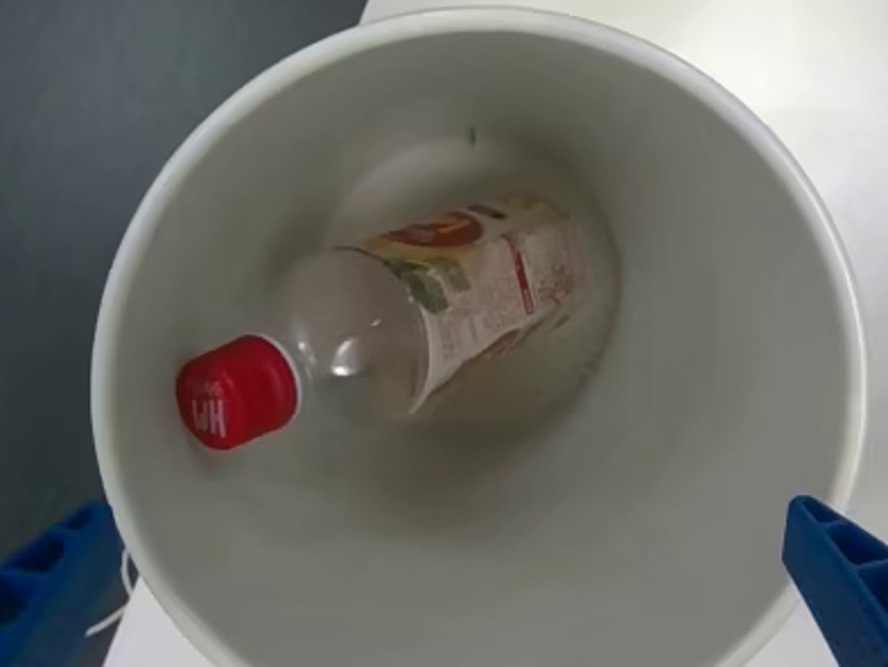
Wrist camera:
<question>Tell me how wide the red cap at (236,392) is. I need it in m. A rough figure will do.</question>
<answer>0.04</answer>
